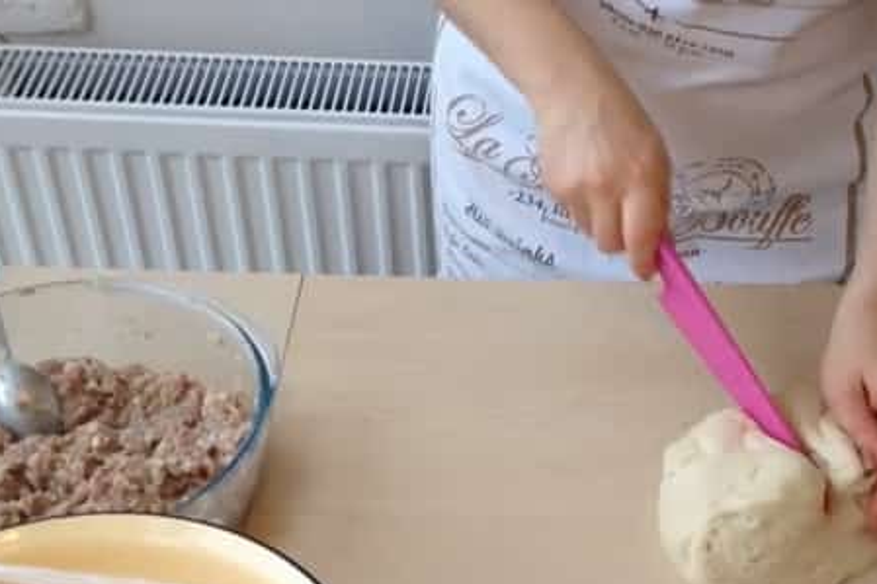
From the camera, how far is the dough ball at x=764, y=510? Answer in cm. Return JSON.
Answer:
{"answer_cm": 131.1}
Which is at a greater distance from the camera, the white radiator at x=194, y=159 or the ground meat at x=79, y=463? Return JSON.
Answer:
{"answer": "white radiator"}
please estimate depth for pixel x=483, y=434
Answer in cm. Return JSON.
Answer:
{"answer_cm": 142.3}
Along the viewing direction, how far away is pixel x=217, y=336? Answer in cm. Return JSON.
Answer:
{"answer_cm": 144.5}
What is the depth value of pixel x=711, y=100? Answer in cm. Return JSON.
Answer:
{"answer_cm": 158.1}
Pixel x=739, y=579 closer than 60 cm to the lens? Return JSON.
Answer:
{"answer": false}
